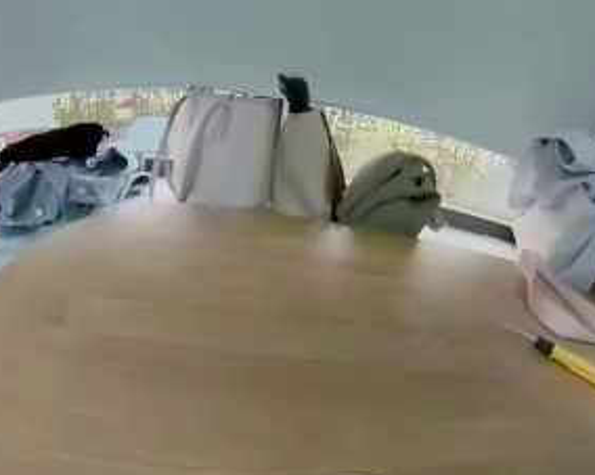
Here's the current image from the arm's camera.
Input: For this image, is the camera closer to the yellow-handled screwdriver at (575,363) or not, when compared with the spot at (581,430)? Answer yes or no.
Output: no
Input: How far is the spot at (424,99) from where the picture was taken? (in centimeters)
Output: around 72.6 centimeters
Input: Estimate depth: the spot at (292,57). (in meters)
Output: around 0.704 meters
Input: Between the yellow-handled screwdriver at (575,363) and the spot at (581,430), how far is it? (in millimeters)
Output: around 100 millimeters
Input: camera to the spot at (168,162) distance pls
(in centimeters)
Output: around 69.7 centimeters
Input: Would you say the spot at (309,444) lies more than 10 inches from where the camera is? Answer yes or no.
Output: no
